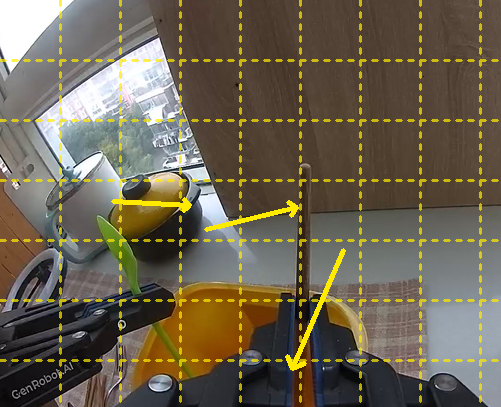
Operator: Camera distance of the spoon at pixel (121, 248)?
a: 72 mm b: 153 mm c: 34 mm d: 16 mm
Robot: b
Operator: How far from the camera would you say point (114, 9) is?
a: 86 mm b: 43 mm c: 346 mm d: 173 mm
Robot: c
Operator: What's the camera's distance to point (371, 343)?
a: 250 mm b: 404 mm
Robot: a
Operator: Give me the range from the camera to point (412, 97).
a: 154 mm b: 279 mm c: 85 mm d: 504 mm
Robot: b
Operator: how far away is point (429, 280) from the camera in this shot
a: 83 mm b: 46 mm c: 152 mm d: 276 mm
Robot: d
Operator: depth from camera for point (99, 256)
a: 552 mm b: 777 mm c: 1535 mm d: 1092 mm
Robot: a
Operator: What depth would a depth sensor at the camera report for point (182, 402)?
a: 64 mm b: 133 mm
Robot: a
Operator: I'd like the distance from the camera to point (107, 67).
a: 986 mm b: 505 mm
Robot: b
